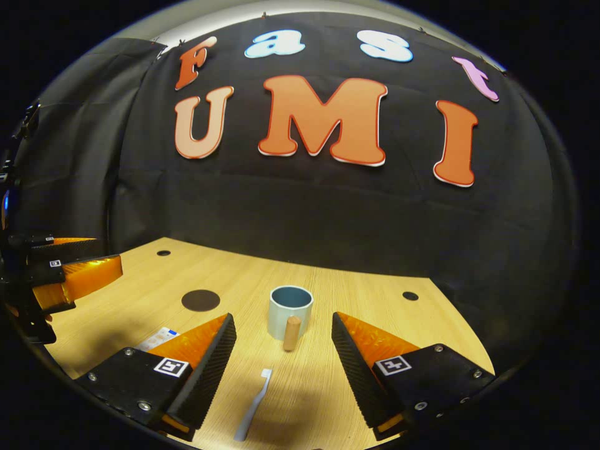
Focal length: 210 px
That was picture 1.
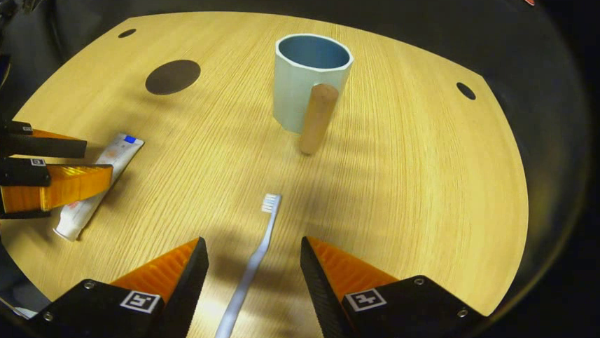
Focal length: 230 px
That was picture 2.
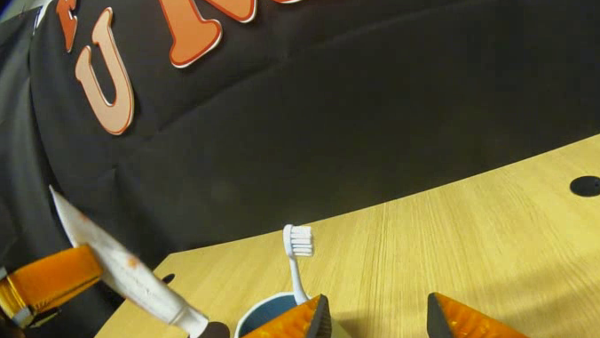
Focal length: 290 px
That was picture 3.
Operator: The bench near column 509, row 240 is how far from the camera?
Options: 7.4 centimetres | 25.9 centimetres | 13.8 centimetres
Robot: 25.9 centimetres
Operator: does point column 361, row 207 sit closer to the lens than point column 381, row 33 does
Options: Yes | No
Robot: No
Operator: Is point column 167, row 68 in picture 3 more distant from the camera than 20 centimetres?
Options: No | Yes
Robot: Yes
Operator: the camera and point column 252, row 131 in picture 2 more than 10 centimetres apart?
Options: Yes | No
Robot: Yes
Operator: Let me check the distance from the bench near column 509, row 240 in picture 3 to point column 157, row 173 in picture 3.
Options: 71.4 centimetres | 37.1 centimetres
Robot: 71.4 centimetres
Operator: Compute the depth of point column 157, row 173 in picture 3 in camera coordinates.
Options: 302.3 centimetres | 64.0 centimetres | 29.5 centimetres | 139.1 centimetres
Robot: 64.0 centimetres
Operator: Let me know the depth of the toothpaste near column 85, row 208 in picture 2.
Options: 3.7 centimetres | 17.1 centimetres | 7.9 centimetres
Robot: 17.1 centimetres
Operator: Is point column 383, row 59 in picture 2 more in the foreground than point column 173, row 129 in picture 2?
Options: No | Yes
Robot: No
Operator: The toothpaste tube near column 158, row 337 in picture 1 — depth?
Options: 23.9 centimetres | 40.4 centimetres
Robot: 23.9 centimetres
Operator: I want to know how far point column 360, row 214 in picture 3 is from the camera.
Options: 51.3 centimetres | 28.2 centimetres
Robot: 51.3 centimetres
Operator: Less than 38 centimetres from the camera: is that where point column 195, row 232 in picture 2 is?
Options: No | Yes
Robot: Yes
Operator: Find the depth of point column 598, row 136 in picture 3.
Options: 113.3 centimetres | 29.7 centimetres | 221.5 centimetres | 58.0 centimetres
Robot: 29.7 centimetres
